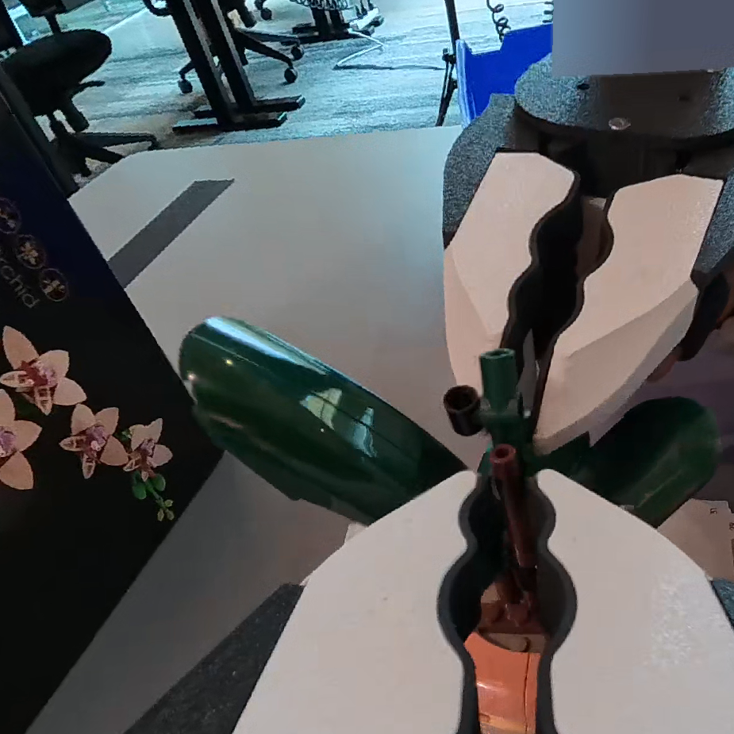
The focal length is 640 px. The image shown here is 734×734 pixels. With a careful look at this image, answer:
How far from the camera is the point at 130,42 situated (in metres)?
5.227

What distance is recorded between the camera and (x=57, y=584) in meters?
0.284

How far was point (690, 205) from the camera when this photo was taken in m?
0.166

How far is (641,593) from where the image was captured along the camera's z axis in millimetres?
81

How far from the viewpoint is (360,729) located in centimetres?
6.7

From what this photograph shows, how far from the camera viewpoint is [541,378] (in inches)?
5.57

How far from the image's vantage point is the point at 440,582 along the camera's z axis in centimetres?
9.0
